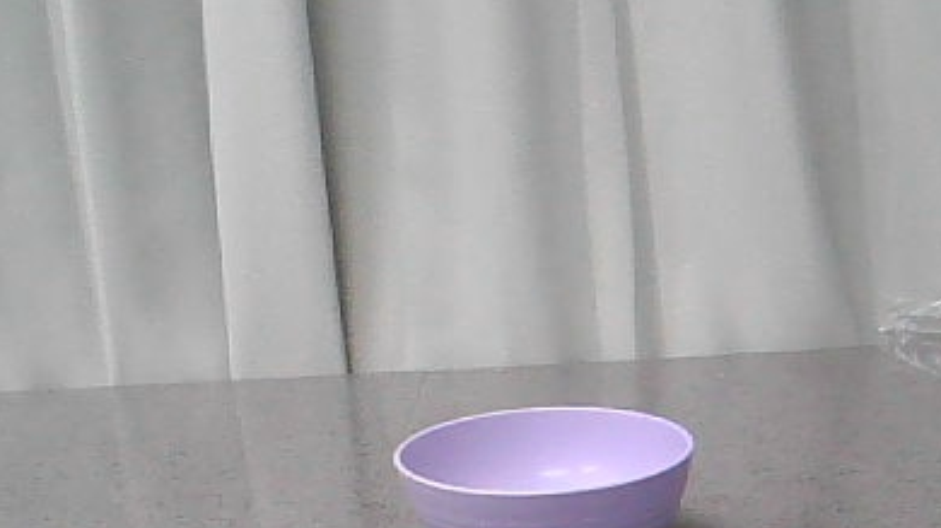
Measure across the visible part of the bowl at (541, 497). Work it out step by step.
Real span ~ 11.2 cm
Edges: (411, 497), (679, 497)
Span in pixels = 679 - 411 = 268 px
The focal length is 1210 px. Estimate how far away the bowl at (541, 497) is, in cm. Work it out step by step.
Depth = focal length * real span / span in pixels = 1210 * 11.2 / 268 = 50.6 cm
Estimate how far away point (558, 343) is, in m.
0.980
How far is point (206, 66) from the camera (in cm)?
92.9
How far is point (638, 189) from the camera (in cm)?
96.2
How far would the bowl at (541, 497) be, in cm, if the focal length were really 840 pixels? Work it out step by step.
Depth = focal length * real span / span in pixels = 840 * 11.2 / 268 = 35.1 cm
